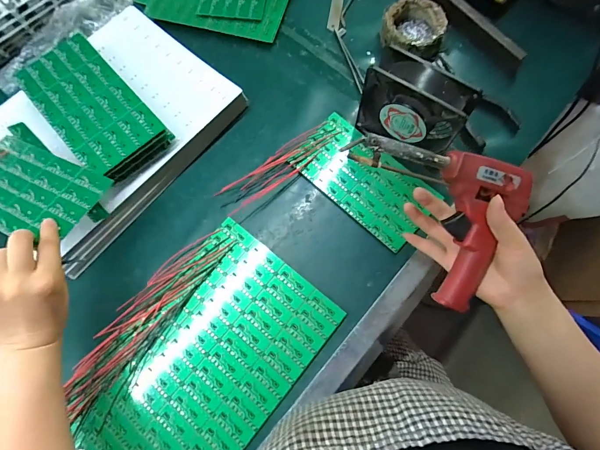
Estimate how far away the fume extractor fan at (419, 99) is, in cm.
41.8
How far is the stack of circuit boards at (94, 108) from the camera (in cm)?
43.4
